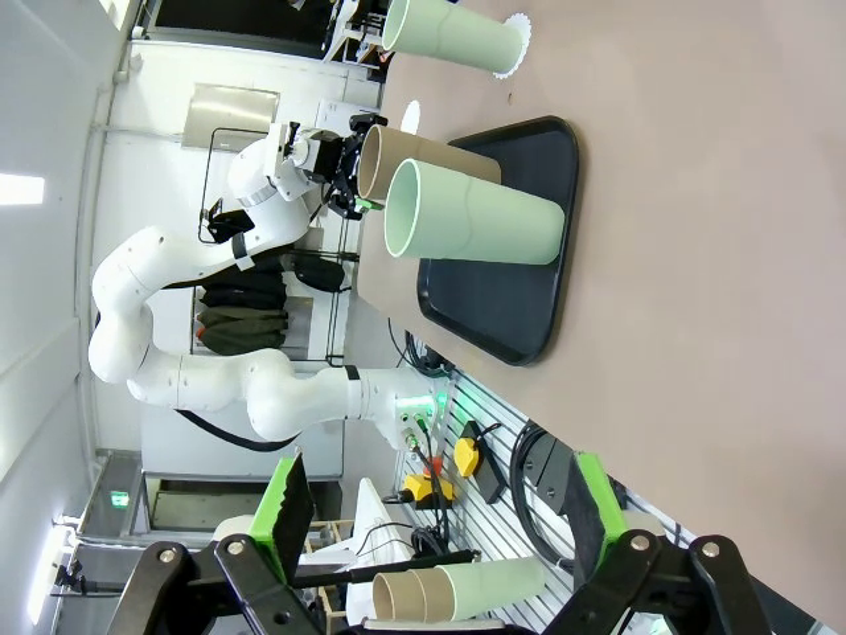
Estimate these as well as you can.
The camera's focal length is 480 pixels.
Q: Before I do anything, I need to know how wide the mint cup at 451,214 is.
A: I'd estimate 7.3 cm.
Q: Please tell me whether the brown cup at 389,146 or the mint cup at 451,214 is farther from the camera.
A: The brown cup, it's more distant.
